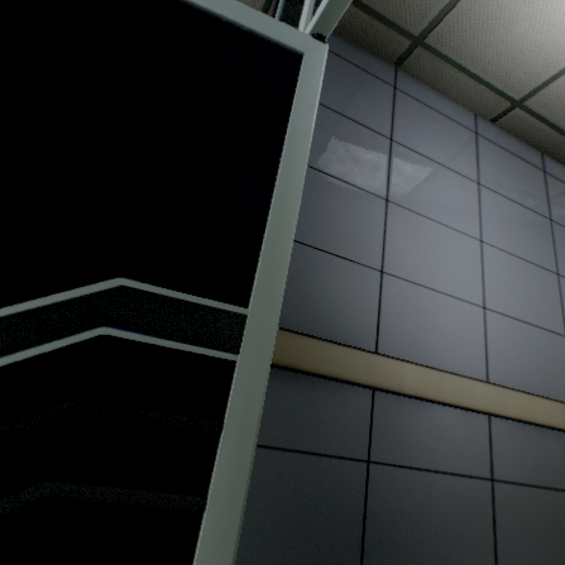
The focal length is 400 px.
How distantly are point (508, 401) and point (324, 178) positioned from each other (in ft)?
5.56

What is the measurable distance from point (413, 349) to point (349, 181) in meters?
1.04

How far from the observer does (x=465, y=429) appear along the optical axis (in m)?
2.25

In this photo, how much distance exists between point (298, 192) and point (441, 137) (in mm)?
2200

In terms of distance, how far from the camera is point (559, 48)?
245cm

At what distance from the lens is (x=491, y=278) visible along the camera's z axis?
2.66 m

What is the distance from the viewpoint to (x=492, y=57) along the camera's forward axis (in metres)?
2.61

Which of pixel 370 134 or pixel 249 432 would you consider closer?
pixel 249 432

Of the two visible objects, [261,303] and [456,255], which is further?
[456,255]

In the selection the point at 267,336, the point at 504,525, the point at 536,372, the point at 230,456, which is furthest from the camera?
the point at 536,372

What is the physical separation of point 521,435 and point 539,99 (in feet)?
7.95

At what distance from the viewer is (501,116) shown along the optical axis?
3.10 metres

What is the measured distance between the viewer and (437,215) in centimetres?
261

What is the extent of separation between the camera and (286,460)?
1.83 m

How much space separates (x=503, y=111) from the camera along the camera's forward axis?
9.99 ft

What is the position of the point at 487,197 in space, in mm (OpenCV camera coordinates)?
(1542, -640, 2876)

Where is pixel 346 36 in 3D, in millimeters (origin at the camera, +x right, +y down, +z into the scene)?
(460, -1753, 2685)

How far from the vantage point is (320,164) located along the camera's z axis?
232 cm

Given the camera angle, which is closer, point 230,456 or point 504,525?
point 230,456

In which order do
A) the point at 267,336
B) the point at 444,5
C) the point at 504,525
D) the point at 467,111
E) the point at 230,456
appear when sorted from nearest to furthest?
the point at 230,456 < the point at 267,336 < the point at 504,525 < the point at 444,5 < the point at 467,111

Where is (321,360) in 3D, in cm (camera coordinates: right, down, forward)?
(19, 36, 194)

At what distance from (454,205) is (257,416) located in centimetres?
231

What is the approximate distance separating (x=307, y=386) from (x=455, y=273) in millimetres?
1274
